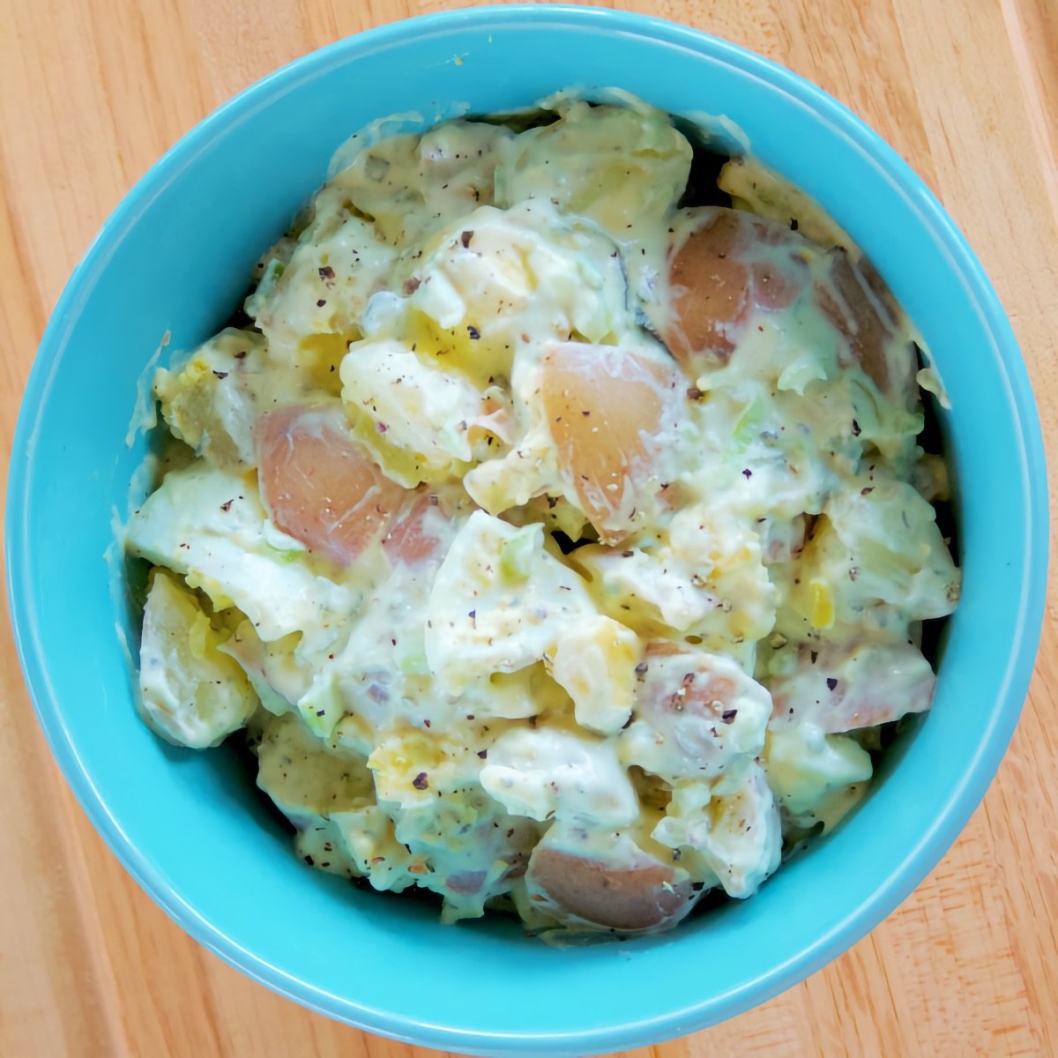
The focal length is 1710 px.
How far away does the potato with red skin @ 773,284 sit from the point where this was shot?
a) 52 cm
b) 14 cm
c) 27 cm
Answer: c
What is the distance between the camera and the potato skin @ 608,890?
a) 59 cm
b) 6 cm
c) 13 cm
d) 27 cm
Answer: d
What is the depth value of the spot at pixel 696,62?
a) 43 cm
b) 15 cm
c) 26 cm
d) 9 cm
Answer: c
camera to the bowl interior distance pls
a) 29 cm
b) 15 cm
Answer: a
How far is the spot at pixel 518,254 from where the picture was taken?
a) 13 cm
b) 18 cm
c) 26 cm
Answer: c
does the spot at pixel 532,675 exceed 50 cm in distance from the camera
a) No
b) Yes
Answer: a
